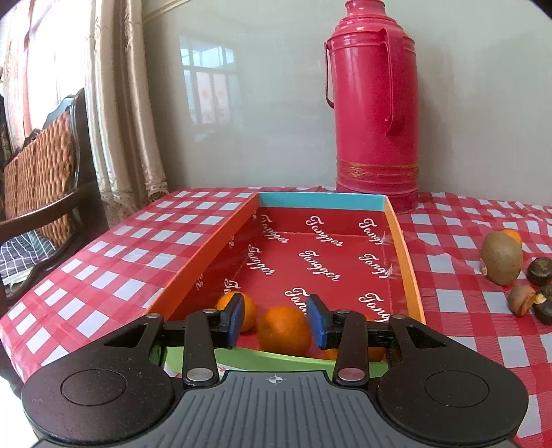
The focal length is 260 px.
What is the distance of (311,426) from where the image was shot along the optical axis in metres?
0.043

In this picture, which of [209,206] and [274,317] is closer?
[274,317]

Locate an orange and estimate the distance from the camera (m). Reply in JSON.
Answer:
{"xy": [284, 331], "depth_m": 0.143}

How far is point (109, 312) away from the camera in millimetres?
226

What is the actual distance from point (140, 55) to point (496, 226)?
848mm

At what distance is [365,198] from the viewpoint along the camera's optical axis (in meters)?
0.299

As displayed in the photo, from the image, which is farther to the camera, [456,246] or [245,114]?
[245,114]

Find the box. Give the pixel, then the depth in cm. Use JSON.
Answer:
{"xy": [407, 261], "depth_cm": 16.9}

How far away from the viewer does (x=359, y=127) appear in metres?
0.340

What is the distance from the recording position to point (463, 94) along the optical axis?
35.2 cm

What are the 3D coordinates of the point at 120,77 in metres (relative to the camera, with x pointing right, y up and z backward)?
(-0.400, 0.413, -0.473)

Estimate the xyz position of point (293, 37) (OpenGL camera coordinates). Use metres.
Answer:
(0.035, 0.423, -0.419)

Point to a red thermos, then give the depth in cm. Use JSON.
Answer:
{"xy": [375, 103], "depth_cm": 30.6}

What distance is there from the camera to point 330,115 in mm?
477

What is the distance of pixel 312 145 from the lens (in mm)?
518

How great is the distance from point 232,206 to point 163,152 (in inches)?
14.06

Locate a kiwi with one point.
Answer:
(501, 258)

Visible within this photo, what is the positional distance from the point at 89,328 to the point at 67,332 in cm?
3.2

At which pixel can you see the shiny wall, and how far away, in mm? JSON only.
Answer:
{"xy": [262, 103], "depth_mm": 512}

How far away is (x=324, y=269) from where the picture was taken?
10.60 inches

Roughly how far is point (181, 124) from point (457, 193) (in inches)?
26.95

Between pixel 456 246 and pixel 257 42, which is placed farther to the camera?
pixel 257 42
